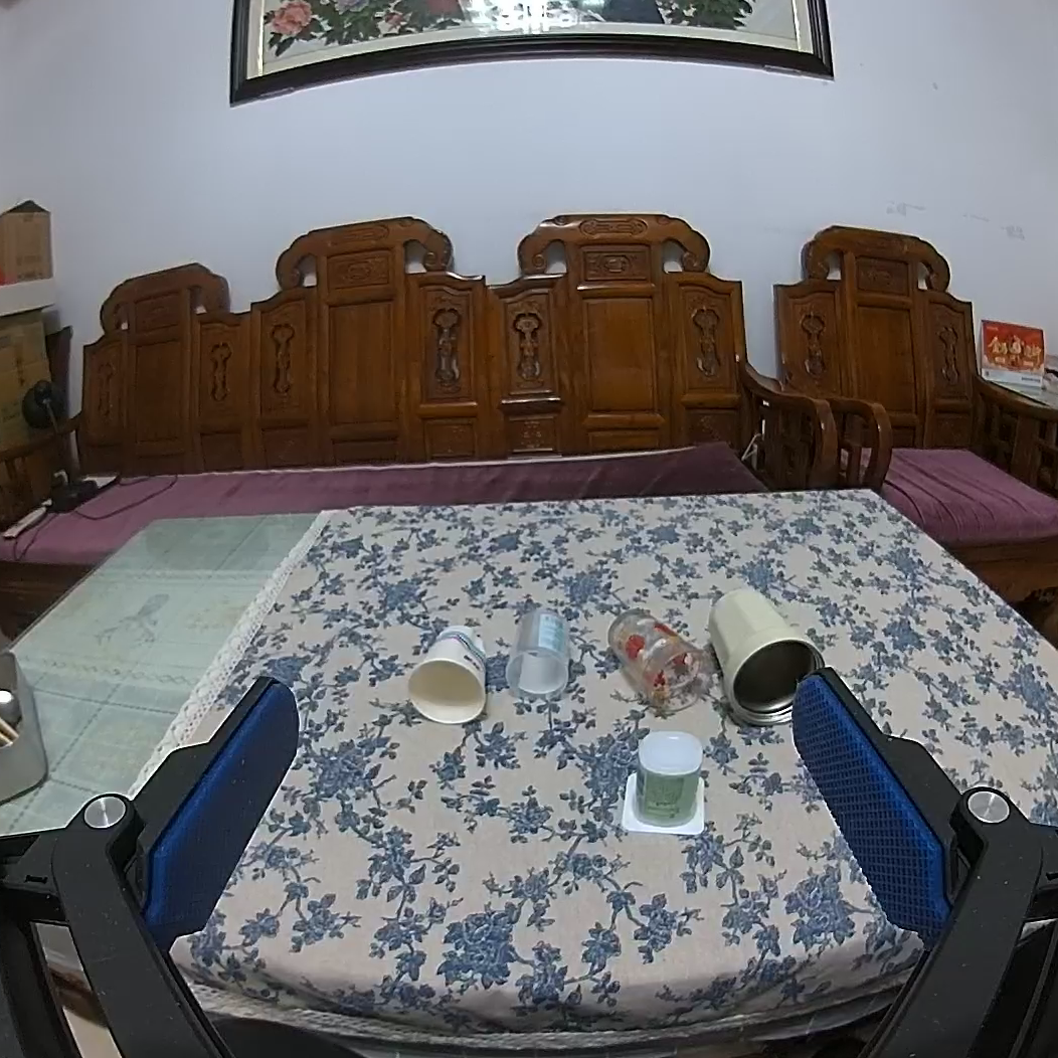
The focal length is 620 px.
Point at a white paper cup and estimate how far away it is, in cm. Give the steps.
Location: (449, 689)
Opposite edges: (410, 675), (486, 675)
Apparent span = 486 - 410 = 76 px
Physical span ≈ 6.9 cm
Depth = focal length · physical span / apparent span = 620 · 6.9 / 76 = 56.3 cm
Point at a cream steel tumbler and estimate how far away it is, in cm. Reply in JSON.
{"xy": [760, 657], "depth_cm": 52.9}
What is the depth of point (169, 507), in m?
1.387
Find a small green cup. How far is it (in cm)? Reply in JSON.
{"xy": [670, 772], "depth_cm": 40.0}
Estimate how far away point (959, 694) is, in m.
0.511
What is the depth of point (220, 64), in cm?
137.9
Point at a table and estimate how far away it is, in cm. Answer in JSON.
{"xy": [549, 908], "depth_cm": 35.5}
